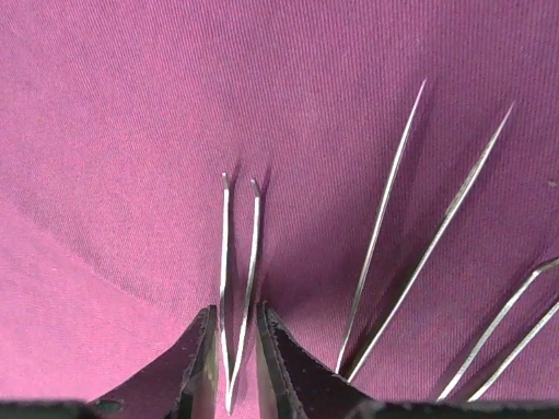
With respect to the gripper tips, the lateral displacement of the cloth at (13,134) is 6.7 centimetres to the left.
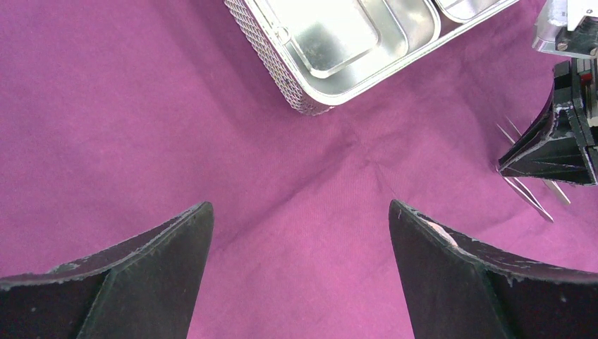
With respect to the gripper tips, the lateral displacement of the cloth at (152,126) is 13.1 centimetres to the left.
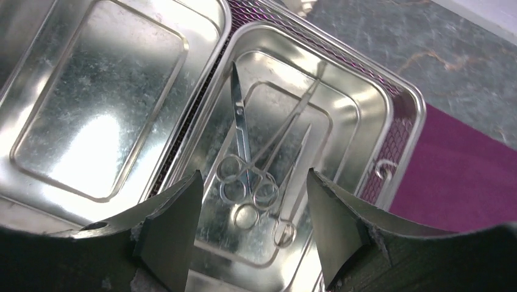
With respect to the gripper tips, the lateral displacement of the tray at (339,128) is 8.8 centimetres to the right.
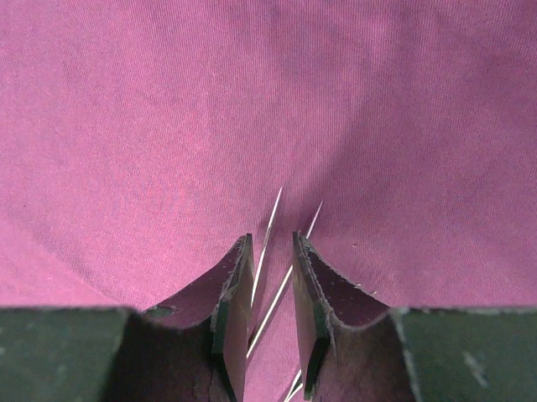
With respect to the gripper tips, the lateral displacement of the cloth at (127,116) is 5.8 centimetres to the left.
